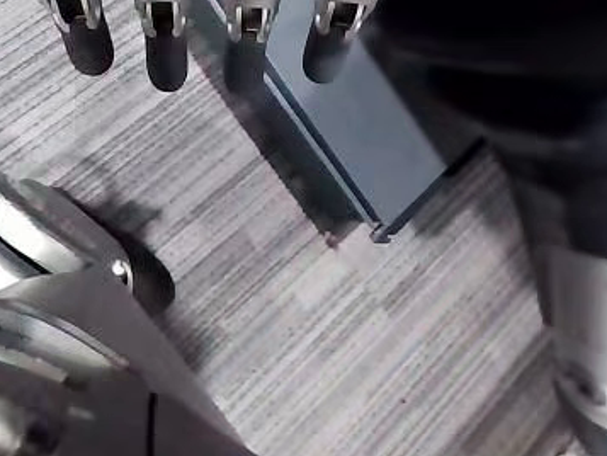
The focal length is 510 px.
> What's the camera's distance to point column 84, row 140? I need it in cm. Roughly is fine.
~52 cm
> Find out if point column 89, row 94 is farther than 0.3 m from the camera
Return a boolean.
true
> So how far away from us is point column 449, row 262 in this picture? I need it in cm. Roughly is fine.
~72 cm
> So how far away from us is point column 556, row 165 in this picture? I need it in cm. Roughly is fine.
~9 cm
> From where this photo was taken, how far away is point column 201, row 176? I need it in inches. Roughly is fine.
~23 in
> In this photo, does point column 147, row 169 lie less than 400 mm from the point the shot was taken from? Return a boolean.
false
